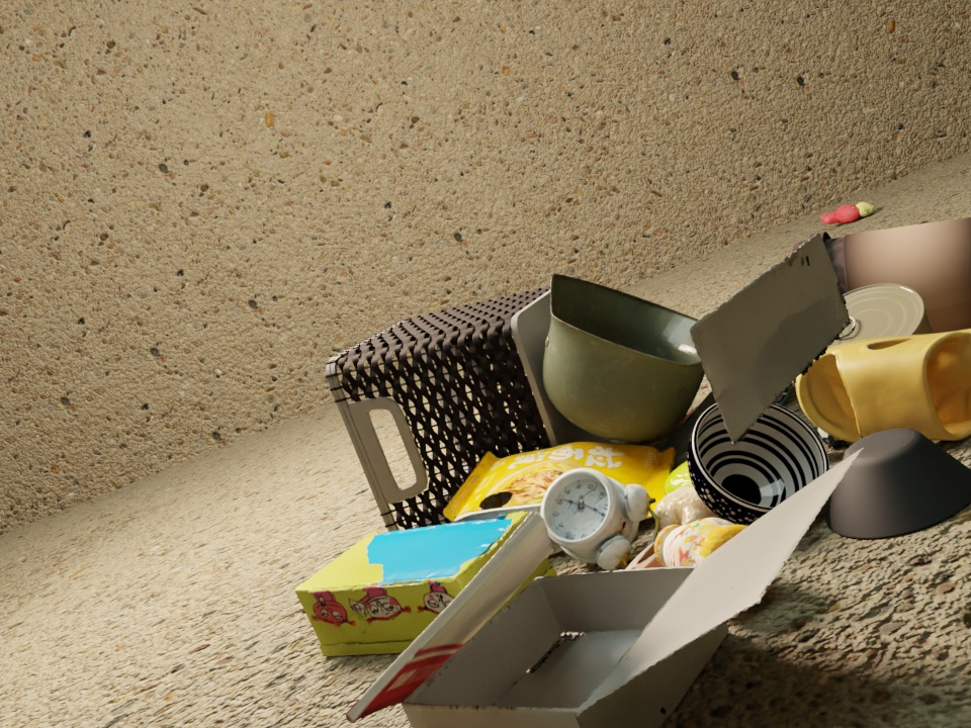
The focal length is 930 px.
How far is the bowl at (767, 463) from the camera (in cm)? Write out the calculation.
Edges: (687, 461), (829, 461)
True size ≈ 12.3 cm
Apparent size = 829 - 687 = 142 px
Distance from the camera = focal length × true size / apparent size = 930 × 12.3 / 142 = 80.6 cm
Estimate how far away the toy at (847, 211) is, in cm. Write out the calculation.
Edges: (820, 220), (874, 207)
True size ≈ 14.4 cm
Apparent size = √((874 - 820)² + (220 - 207)²) = 56 px
Distance from the camera = focal length × true size / apparent size = 930 × 14.4 / 56 = 239.1 cm
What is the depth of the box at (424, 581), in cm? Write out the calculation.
Edges: (330, 657), (527, 512)
True size ≈ 23.0 cm
Apparent size = √((527 - 330)² + (657 - 512)²) = 245 px
Distance from the camera = focal length × true size / apparent size = 930 × 23.0 / 245 = 87.3 cm
